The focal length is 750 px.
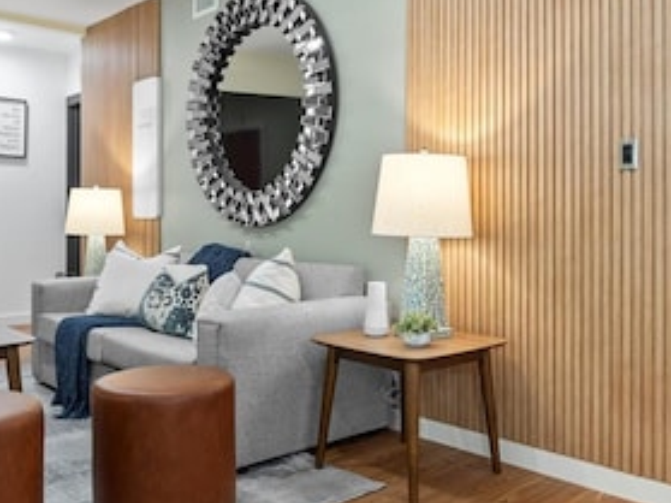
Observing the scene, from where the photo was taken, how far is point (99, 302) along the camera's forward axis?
4280mm

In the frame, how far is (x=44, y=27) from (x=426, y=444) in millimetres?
4779

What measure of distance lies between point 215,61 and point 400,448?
266 centimetres

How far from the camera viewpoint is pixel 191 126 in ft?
16.0

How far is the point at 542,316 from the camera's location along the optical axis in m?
3.05

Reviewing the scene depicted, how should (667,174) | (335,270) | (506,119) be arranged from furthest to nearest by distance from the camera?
1. (335,270)
2. (506,119)
3. (667,174)

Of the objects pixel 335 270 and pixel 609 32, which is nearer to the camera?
pixel 609 32

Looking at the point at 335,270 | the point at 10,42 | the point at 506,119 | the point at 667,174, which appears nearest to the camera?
the point at 667,174

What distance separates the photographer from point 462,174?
313 cm

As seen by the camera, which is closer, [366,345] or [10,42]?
[366,345]

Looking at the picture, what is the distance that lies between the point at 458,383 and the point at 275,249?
1448mm

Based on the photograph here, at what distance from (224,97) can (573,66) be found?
7.91 ft

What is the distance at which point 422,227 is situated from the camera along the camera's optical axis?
9.94 feet

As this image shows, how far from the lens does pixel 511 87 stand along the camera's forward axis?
313 centimetres

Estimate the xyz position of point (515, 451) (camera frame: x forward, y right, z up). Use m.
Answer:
(3.15, 0.75, -0.82)

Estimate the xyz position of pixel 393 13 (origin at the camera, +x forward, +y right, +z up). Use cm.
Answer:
(364, 29, 118)

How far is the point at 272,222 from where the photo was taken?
14.1 ft

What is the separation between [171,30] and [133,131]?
840 millimetres

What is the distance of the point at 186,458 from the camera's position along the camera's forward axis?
2.43 metres

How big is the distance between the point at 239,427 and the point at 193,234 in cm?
223

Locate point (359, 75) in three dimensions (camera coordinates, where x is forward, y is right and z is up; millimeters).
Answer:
(3804, 124, 908)

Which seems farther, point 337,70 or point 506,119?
point 337,70

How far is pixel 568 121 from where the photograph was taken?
2.93m
